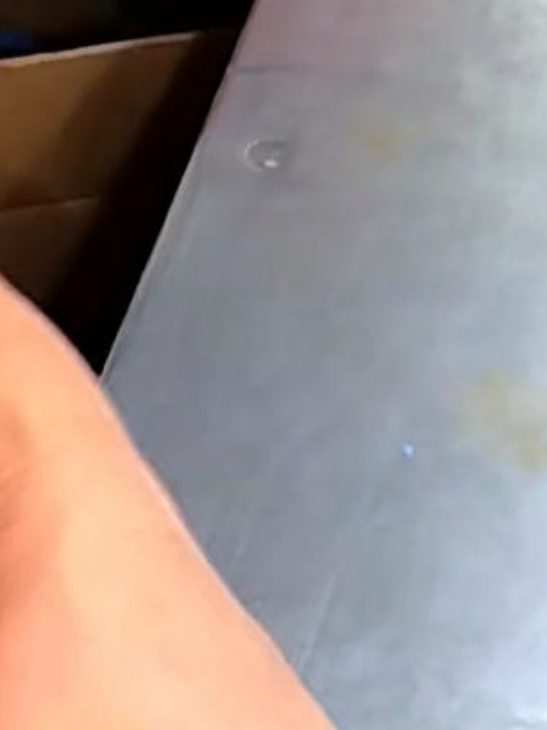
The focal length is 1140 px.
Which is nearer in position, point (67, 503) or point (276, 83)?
point (67, 503)

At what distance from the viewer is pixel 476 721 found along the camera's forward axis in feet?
1.112

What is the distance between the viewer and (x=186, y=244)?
1.435ft

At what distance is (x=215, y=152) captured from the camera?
1.508ft

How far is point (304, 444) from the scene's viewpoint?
39.1cm

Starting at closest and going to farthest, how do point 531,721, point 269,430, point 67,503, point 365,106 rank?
point 67,503 → point 531,721 → point 269,430 → point 365,106

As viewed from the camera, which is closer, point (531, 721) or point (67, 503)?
point (67, 503)

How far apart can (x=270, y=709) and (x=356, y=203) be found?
27.1cm

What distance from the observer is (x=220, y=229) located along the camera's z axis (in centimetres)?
44.1

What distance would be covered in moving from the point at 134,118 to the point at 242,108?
37.8 centimetres

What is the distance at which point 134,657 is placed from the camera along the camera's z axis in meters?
0.195

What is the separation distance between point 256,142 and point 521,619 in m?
0.215

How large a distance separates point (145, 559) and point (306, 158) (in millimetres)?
280

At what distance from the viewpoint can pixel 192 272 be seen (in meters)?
0.430

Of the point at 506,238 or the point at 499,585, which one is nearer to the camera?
the point at 499,585

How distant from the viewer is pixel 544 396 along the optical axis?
390 mm

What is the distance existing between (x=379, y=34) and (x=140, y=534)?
33.9cm

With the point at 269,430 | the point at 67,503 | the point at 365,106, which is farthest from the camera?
the point at 365,106

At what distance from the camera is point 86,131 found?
84.1cm

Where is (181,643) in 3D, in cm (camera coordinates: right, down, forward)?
(-1.6, 4.8, 20.0)

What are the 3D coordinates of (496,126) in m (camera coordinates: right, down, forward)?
(0.090, -0.097, 0.462)

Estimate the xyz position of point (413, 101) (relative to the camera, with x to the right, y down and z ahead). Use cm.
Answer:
(5.8, -10.9, 46.9)
